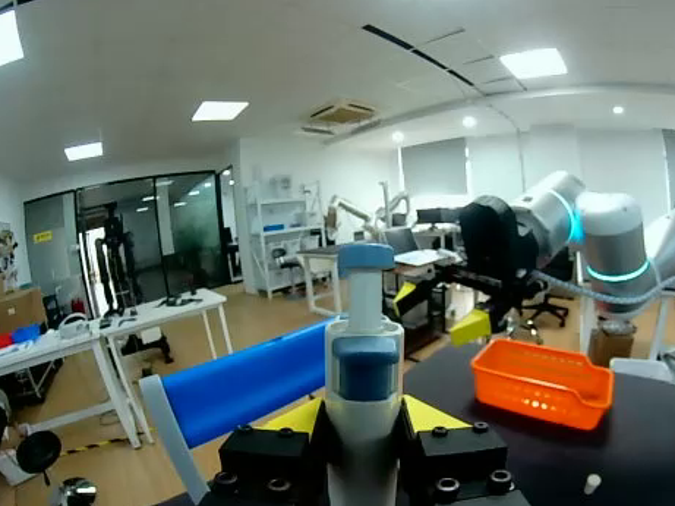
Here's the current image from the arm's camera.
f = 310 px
How far away does the spot at (x=545, y=167) sit from the point where this was shot?
A) 35.6 ft B) 13.3 ft C) 21.8 ft

B

Depth to the spot at (x=543, y=379), please.
A) 1.7 ft B) 2.6 ft C) 3.8 ft D) 1.2 ft

A

Give me the range from the camera to the spot at (x=567, y=128).
A) 8.2 ft B) 11.9 ft

B

nearer the camera? the spot at (x=527, y=282) or the spot at (x=132, y=253)
A) the spot at (x=527, y=282) B) the spot at (x=132, y=253)

A

What's the distance from my viewpoint to the spot at (x=154, y=395)?
A) 0.7 ft B) 1.3 ft

A

How much is the distance from the spot at (x=154, y=395) to the spot at (x=543, y=379)?
A) 2.3 ft B) 4.5 ft

A

Tell me the distance from the viewpoint to the spot at (x=218, y=128).
A) 20.5 ft B) 13.4 ft

B

